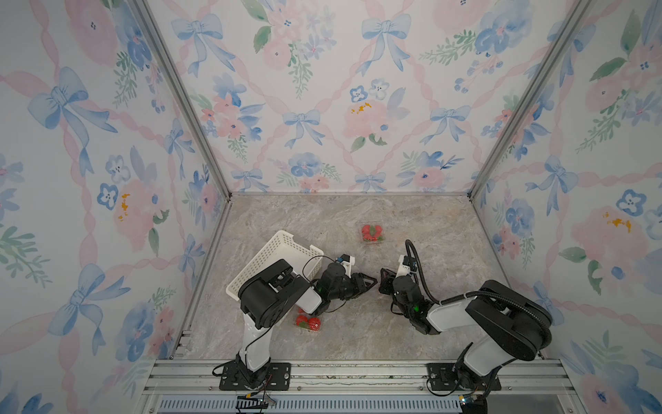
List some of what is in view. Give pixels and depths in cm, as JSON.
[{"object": "aluminium mounting rail", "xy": [324, 388], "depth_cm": 74.8}]
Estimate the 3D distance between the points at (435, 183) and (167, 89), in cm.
113.6
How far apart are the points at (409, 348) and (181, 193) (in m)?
0.940
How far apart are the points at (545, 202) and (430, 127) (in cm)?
47.1
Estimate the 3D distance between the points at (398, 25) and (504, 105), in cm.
48.6
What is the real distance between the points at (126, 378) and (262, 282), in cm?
50.4
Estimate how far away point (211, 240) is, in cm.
112.5
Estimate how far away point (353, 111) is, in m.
0.964
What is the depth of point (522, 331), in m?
0.455
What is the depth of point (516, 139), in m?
0.985
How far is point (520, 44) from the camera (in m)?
0.790
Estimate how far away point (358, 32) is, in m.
0.777
